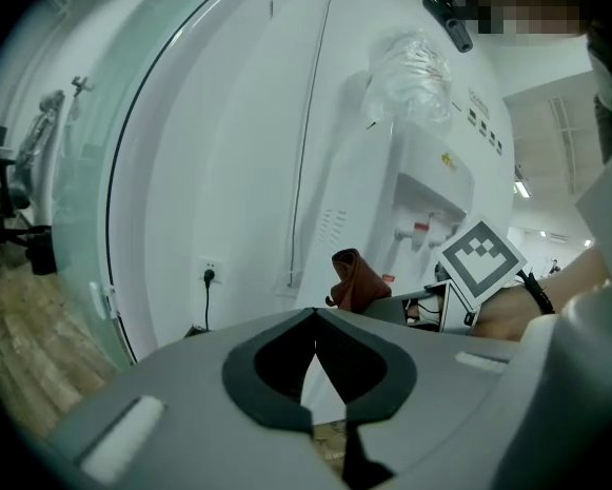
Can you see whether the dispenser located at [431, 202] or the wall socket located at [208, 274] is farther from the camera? The wall socket
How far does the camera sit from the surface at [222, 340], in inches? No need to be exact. Roughly 3 inches
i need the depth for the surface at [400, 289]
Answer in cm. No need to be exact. Roughly 30 centimetres
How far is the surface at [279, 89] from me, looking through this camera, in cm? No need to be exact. Roughly 38 centimetres
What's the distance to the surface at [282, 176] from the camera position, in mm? Roughly 456 millimetres
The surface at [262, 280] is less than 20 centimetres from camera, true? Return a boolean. False
